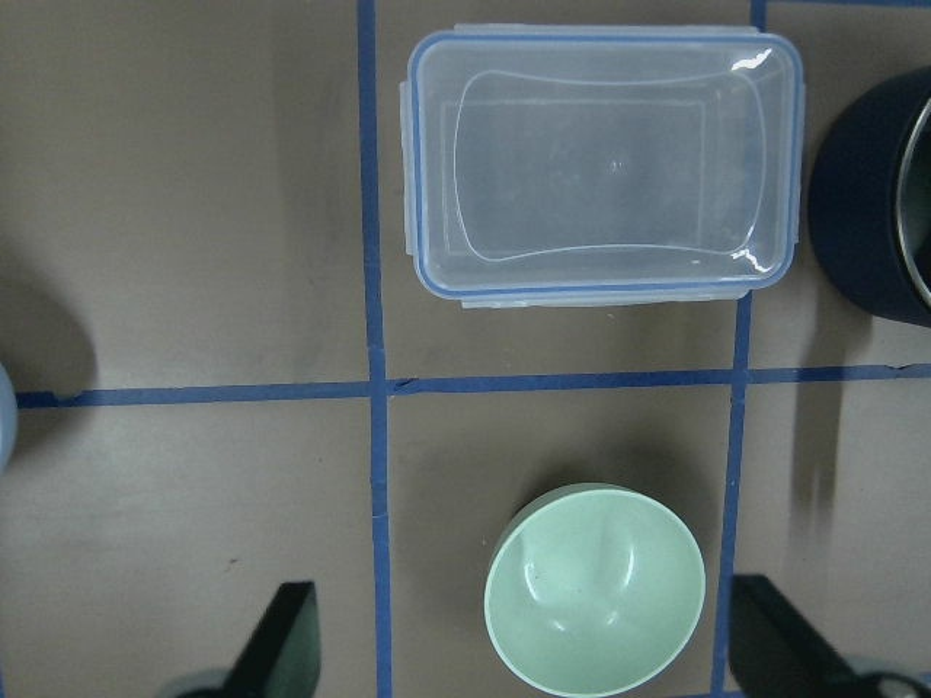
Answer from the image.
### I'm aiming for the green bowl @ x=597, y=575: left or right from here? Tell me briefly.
Hmm, right.

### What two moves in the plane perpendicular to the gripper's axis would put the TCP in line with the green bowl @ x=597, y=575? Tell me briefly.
Move the gripper 0.074 metres right and 0.127 metres down.

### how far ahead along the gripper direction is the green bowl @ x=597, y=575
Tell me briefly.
Around 0.284 metres to go.

